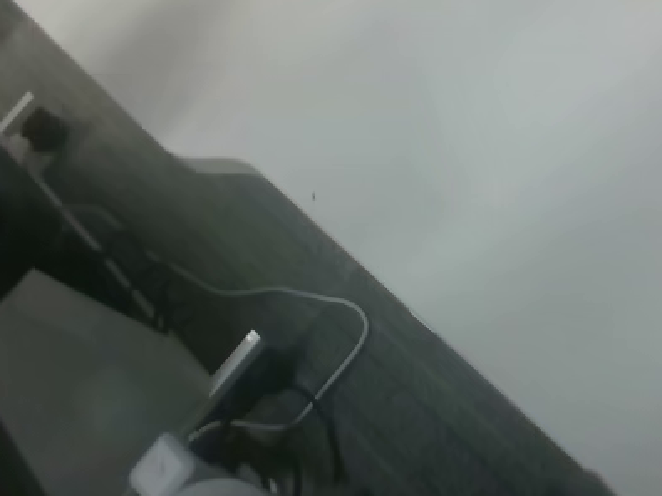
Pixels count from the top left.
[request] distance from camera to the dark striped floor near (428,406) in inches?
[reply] 54.9
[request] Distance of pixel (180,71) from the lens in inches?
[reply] 22.6
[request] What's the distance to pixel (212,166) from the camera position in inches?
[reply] 21.0
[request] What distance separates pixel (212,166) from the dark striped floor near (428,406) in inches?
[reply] 36.2
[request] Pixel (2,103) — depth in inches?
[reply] 86.3
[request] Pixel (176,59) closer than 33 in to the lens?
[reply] yes
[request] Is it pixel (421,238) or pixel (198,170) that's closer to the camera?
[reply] pixel (421,238)
